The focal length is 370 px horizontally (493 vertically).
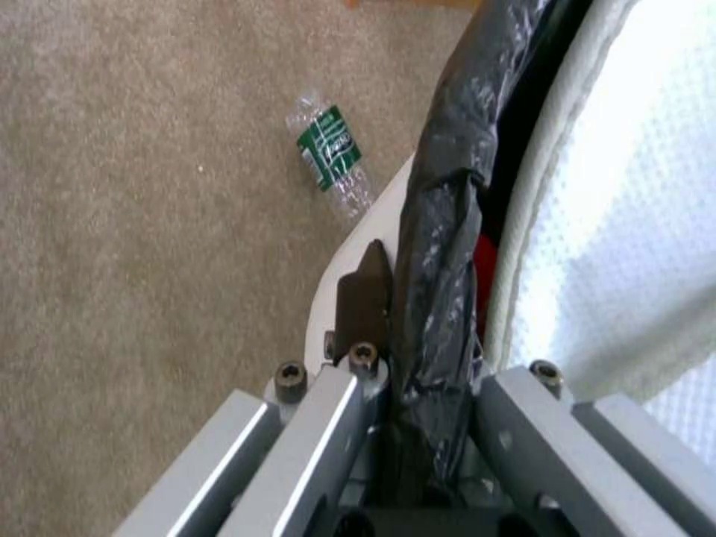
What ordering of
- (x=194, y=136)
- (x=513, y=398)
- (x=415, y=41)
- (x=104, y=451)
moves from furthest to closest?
(x=415, y=41), (x=194, y=136), (x=104, y=451), (x=513, y=398)

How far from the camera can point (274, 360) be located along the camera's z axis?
390 mm

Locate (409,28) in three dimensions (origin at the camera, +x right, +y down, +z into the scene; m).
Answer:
(0.079, -0.289, 0.579)

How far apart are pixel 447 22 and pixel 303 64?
294mm

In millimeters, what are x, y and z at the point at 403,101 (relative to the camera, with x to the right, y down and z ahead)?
(65, -187, 543)

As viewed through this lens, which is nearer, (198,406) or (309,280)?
(198,406)

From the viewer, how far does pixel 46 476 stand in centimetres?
29.2

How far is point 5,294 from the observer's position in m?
0.30

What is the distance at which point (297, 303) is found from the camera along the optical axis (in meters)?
0.41

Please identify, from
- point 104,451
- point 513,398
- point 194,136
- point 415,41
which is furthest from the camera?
point 415,41

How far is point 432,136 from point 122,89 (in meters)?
0.39

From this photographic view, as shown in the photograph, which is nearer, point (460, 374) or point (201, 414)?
point (460, 374)

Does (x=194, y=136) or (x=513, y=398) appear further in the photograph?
(x=194, y=136)

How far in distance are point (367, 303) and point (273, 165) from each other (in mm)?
350

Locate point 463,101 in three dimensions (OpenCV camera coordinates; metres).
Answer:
(0.025, -0.031, 0.090)

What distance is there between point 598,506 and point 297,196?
0.40 m

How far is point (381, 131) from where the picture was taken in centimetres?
50.9

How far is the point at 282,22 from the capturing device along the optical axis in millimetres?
469

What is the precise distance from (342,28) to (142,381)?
0.42 m

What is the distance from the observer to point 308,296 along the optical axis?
0.42m

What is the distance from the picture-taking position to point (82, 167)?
0.34m

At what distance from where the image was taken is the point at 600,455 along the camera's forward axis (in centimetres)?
6.8
